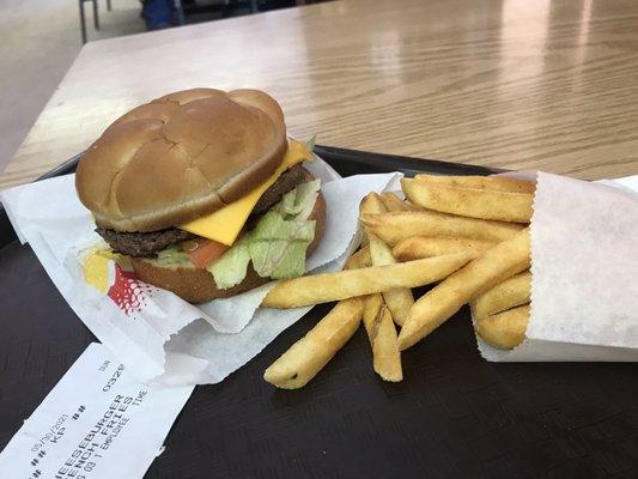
What distance separates the top bun @ <181, 158> from the golden fried potato @ <363, 282>?

~11cm

What depth does the camera see the beef patty @ <177, 235> at?

~46cm

The yellow cheese slice @ <243, 206> — depth?

~46cm

